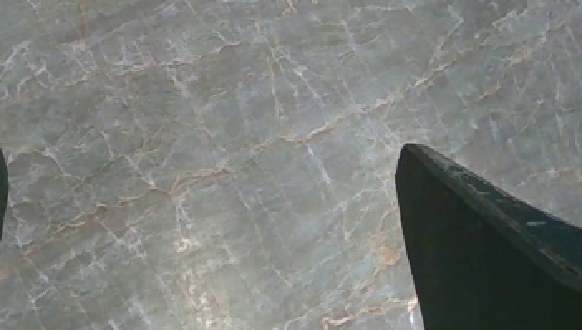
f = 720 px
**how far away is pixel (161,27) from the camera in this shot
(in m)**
It's 0.336m away.

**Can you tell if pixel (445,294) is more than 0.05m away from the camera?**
Yes.

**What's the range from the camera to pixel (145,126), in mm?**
I'd estimate 329mm.

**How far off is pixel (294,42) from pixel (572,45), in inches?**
Straight line: 7.3in.

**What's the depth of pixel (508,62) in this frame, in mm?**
About 423mm.

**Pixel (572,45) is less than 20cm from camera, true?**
No.

